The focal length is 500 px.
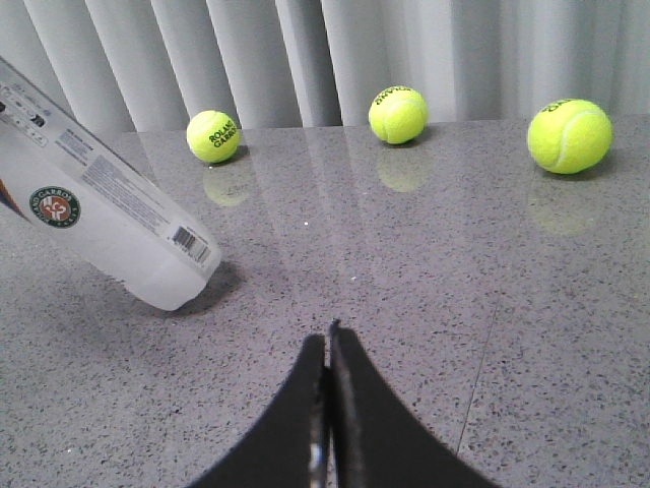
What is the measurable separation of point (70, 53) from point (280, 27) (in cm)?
42.6

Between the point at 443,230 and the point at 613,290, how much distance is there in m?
0.14

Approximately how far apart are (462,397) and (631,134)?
0.38 metres

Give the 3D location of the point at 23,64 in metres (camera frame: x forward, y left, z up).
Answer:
(0.951, 0.561, 0.316)

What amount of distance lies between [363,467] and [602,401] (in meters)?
0.24

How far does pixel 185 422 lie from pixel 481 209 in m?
0.29

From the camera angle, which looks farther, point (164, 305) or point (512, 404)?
point (164, 305)

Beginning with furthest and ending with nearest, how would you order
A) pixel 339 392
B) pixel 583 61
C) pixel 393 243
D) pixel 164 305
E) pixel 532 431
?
pixel 583 61 → pixel 393 243 → pixel 164 305 → pixel 532 431 → pixel 339 392

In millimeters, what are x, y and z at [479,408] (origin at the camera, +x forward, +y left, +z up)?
(269, -85, -94)

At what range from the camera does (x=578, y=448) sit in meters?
0.24

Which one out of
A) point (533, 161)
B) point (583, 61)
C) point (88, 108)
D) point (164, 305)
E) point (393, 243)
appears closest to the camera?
point (164, 305)

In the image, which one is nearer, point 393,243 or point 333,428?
point 333,428

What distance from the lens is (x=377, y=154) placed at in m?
0.59

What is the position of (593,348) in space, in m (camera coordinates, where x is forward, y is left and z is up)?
(0.289, -0.156, -0.066)

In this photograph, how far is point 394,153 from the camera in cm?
58.7

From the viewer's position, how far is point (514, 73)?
62.9 cm

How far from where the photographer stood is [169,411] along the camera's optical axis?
1.020 ft

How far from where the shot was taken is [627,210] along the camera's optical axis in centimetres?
39.8

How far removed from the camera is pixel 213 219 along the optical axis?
531mm

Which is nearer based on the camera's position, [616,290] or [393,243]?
[616,290]

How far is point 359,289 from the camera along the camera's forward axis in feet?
1.24

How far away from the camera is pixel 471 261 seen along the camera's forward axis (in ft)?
1.25

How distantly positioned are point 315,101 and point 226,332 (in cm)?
45.6
